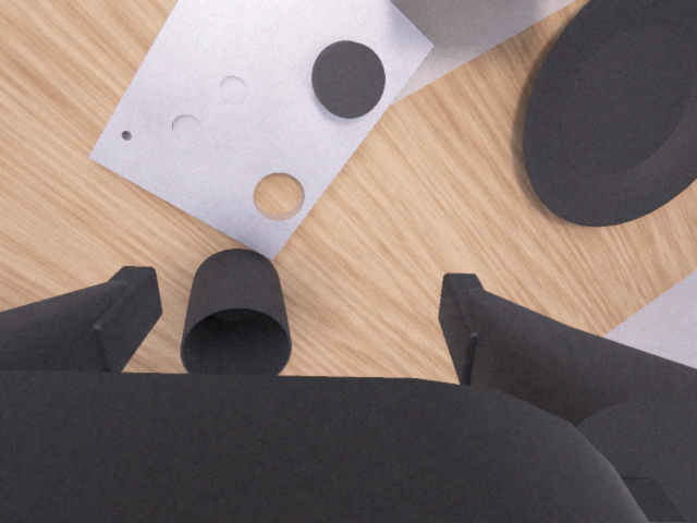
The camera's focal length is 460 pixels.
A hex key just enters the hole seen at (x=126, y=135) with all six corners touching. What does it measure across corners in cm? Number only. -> 0.7
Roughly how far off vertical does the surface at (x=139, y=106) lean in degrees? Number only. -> 90
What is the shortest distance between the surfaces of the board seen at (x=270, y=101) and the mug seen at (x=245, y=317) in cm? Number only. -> 0.6
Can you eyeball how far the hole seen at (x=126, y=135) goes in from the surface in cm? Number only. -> 1.3
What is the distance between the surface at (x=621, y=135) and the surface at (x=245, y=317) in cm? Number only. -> 38.3
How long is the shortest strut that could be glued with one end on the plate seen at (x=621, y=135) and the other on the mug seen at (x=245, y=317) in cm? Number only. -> 23.3
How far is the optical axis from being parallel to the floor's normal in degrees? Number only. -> 31
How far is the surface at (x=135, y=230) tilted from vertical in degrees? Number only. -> 90
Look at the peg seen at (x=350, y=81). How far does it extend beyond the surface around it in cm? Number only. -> 1.9
